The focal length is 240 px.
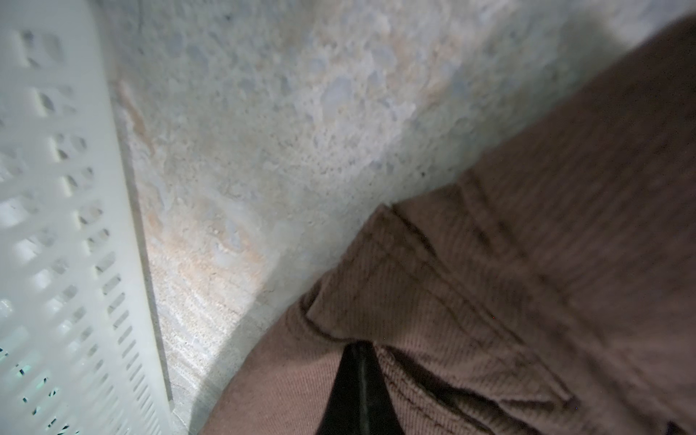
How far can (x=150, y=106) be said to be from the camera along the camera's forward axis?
7.9 centimetres

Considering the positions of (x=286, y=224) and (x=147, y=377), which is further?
(x=147, y=377)

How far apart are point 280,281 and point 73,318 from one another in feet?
0.216

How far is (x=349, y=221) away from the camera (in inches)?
3.00

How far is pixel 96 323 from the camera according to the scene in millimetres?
90

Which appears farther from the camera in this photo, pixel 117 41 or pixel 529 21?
pixel 117 41

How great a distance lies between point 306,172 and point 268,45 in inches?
1.24

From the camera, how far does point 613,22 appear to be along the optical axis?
0.142ft

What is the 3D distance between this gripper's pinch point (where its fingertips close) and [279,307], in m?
0.036

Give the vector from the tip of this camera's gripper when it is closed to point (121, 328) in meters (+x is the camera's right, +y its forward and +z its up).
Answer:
(-0.100, 0.011, 0.004)

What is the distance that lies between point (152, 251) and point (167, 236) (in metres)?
0.017

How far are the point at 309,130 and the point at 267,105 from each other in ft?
0.045

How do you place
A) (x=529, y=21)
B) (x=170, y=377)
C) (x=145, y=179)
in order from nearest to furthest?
(x=529, y=21) → (x=145, y=179) → (x=170, y=377)

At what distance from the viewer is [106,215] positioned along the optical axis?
0.082 m

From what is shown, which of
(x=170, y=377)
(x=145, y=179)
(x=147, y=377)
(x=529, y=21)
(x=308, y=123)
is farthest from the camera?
(x=170, y=377)

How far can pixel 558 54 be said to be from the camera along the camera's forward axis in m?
0.047

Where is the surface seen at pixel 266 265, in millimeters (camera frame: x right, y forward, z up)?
(-35, 96, -19)

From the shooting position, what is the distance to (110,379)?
4.15 inches

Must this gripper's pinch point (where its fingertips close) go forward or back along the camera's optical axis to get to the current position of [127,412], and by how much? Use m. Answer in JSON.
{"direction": "forward", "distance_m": 0.031}

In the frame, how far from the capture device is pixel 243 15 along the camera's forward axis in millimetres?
60

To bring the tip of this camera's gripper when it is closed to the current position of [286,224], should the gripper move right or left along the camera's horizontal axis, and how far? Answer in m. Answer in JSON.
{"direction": "left", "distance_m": 0.023}

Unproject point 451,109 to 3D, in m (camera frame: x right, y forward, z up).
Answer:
(0.022, 0.056, 0.022)

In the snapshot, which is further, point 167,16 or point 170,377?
point 170,377

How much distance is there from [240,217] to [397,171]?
0.059 m

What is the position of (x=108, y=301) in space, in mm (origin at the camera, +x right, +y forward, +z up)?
(-95, 93, -31)

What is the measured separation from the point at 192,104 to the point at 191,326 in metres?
0.114

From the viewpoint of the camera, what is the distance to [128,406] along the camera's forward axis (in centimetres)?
12.5
